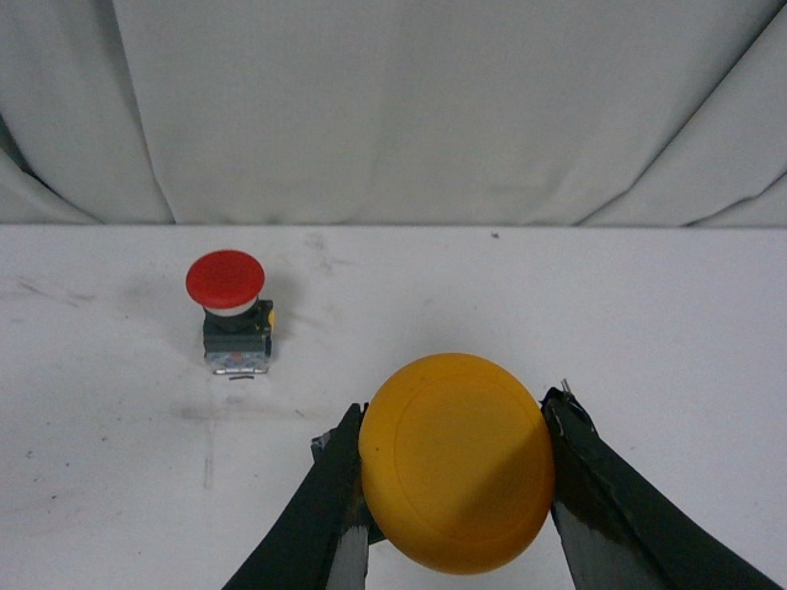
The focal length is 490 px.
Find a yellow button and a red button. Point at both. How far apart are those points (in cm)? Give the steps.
Yellow button: at (458, 470), depth: about 8.0 cm
Red button: at (225, 279), depth: about 24.5 cm
Gap across the image: about 10.2 cm
Depth gap = 24.5 - 8.0 = 16.5 cm
Straight-line distance = sqrt(gap across the image^2 + depth gap^2) = sqrt(10.2^2 + 16.5^2) = 19.4 cm
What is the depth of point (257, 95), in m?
0.267
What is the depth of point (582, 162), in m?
0.343
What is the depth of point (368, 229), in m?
0.382
